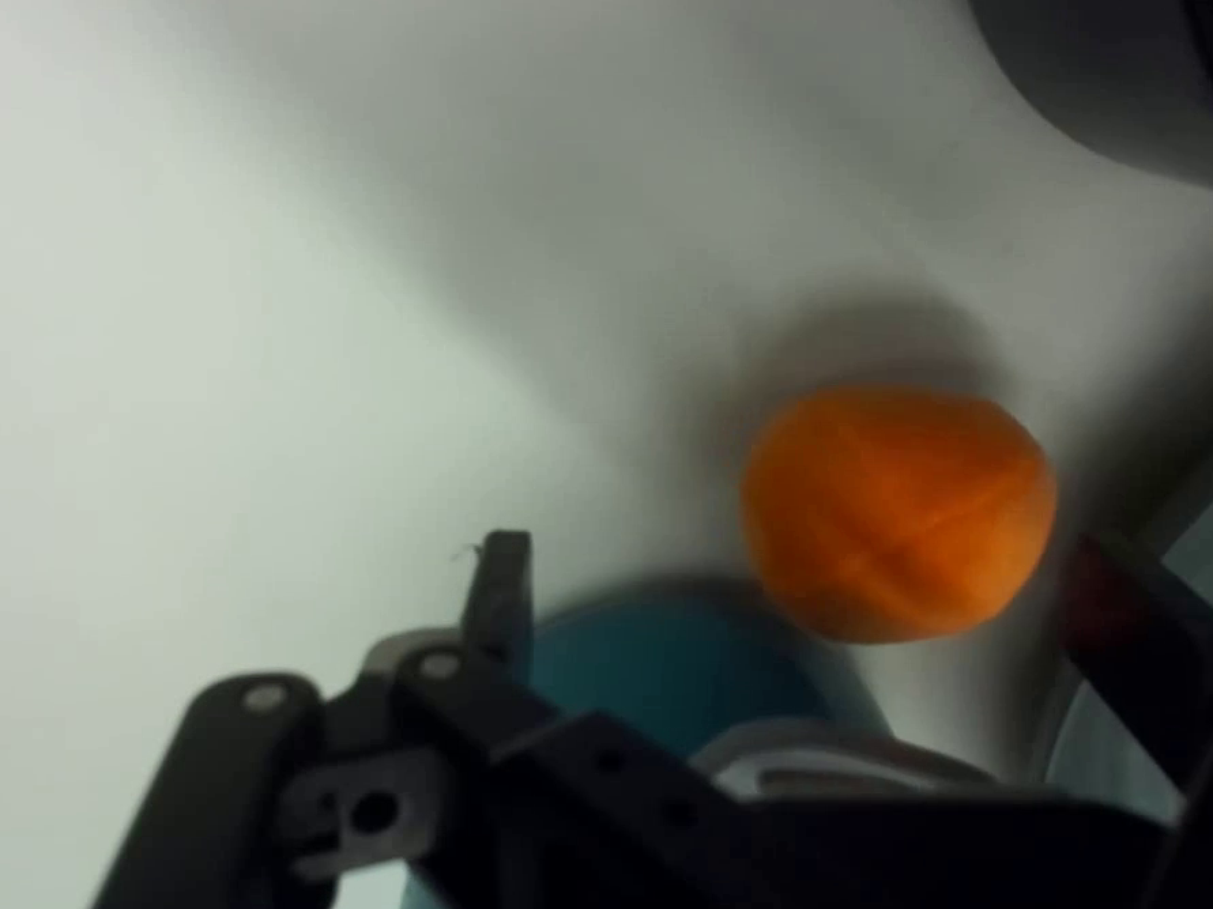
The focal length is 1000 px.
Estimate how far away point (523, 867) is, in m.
0.097
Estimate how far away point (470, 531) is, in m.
0.226
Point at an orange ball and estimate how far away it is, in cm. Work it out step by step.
Location: (899, 476)
Opposite edges: (744, 514), (1054, 514)
Span in pixels = 1054 − 744 = 310 px
Physical span ≈ 5.9 cm
Depth = focal length × physical span ÷ span in pixels = 1000 × 5.9 ÷ 310 = 19.0 cm
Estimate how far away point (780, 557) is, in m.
0.200
